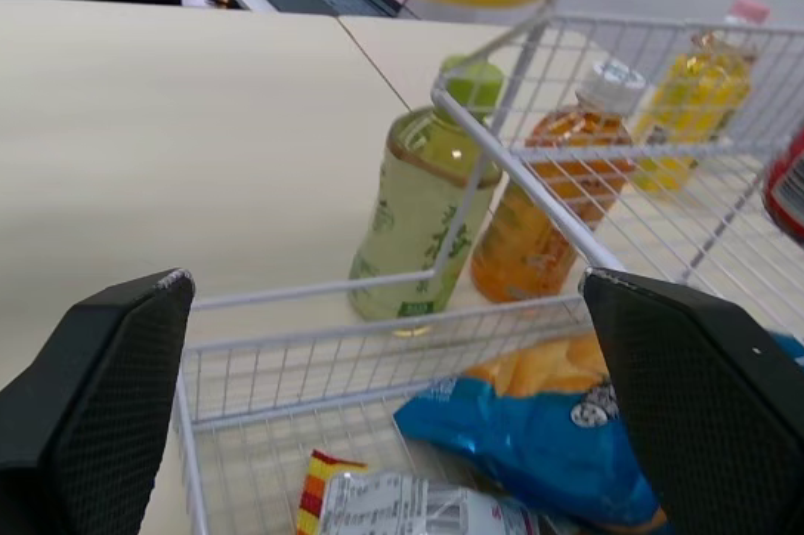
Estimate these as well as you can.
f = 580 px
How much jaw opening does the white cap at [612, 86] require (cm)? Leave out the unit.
2.9

